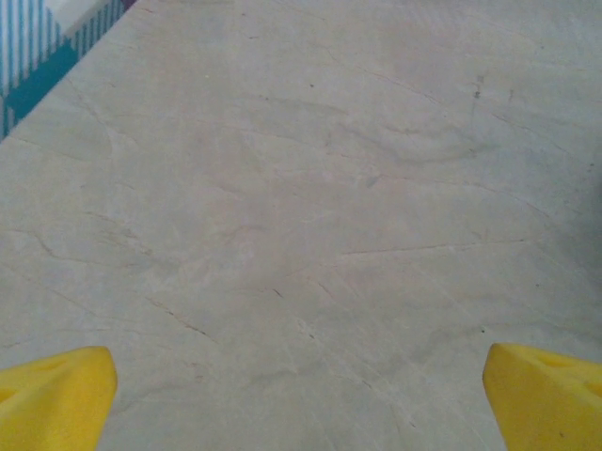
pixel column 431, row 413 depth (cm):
15.6
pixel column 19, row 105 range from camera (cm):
31.5
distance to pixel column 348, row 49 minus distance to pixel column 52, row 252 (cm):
8.7
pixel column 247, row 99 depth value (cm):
27.0
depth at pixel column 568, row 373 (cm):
7.3
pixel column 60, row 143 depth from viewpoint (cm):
25.6
